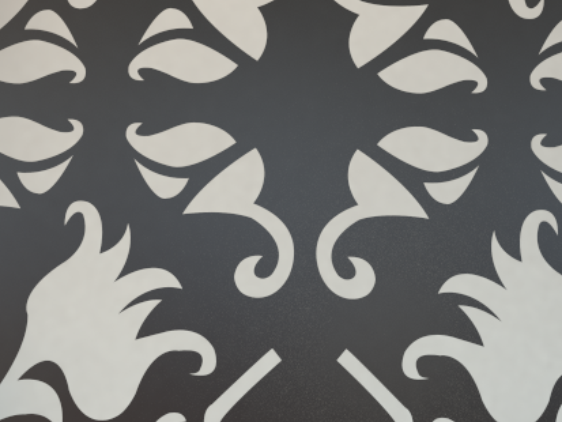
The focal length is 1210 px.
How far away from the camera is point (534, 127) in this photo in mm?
3333

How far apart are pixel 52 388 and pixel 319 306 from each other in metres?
0.74

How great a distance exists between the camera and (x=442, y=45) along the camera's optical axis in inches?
132

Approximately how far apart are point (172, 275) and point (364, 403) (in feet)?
2.01

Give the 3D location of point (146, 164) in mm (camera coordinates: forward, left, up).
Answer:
(3288, 369, 129)

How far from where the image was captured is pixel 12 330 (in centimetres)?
324

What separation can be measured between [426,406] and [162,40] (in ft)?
4.00

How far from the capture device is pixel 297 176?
3.30m

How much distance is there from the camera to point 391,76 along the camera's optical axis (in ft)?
10.9

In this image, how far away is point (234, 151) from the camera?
330 cm

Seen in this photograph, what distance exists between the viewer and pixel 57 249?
3.26 m

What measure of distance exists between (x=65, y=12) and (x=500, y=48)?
3.97ft

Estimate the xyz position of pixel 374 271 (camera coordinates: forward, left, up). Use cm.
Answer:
(328, -25, -16)

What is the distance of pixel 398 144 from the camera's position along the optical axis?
3.32 metres

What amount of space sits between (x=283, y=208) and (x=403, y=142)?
1.24 feet

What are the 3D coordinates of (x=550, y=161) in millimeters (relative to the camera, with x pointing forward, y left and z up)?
(3325, -735, 137)

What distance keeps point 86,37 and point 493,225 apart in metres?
1.23

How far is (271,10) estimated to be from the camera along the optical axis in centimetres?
334
